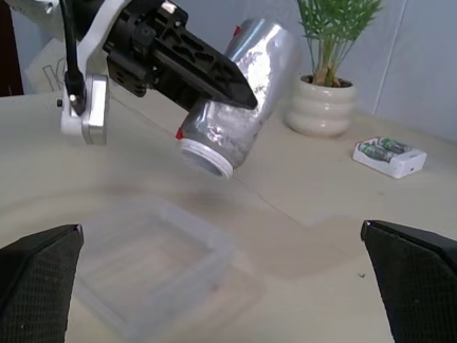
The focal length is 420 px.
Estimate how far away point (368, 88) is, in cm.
74.3
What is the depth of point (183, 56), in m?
0.290
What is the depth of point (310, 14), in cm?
62.7
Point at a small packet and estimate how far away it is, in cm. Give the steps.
Location: (388, 156)
Edges: (357, 143), (420, 170)
Apparent size = sqrt((420 - 357)^2 + (170 - 143)^2) = 69 px
Actual size: about 9.1 cm
Depth = focal length * actual size / apparent size = 420 * 9.1 / 69 = 55.4 cm
